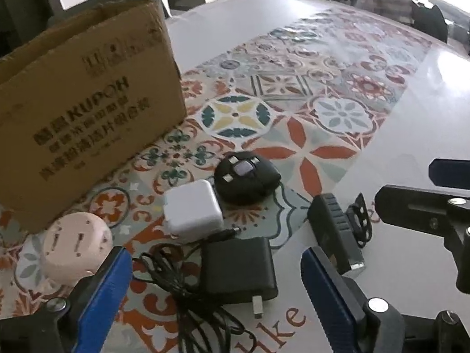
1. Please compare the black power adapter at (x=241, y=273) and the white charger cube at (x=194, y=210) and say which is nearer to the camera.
The black power adapter.
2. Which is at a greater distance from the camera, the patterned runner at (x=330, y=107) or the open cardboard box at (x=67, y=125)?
The patterned runner.
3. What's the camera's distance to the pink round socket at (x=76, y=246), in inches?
7.8 inches.
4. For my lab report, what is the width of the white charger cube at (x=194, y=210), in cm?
4.6 centimeters.
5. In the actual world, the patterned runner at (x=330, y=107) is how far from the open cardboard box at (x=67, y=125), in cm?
29.8 centimeters.
